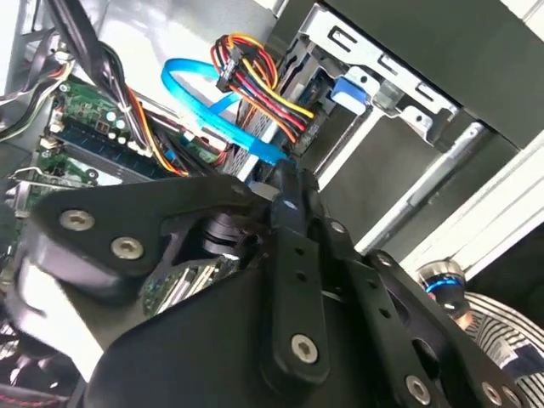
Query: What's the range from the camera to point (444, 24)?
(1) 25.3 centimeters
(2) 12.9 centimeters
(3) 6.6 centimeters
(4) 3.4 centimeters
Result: 2
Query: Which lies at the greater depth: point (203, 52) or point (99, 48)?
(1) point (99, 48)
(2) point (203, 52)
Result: 2
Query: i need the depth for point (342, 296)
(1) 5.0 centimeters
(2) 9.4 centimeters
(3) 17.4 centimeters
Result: 2
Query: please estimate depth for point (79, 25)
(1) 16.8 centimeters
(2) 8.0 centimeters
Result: 1
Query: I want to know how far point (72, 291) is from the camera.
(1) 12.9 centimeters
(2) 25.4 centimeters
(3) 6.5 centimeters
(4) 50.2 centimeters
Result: 3
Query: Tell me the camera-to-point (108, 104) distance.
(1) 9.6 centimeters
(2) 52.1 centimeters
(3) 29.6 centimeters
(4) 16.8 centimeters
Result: 3
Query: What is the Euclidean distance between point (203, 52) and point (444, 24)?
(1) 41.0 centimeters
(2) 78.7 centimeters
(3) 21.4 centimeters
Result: 3
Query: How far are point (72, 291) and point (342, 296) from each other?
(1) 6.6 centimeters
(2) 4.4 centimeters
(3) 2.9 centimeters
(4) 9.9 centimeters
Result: 1
